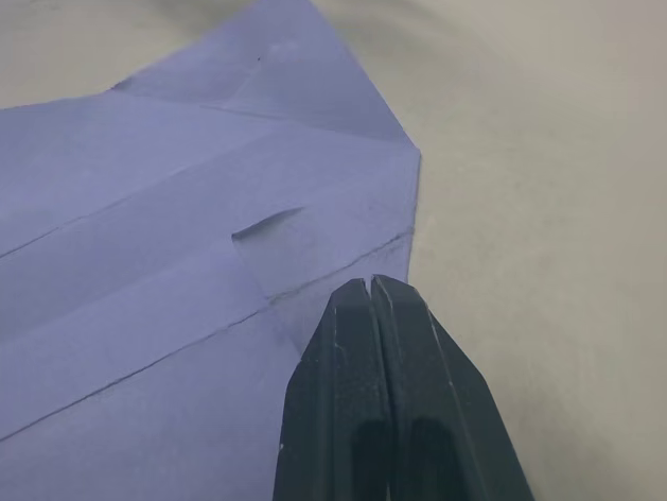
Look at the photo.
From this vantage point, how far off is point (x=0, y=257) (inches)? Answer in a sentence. It's about 4 inches away.
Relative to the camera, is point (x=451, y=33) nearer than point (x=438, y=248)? nope
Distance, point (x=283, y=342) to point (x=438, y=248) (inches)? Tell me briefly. Best guess: 2 inches.
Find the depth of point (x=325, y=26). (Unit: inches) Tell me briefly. Close to 6 inches.
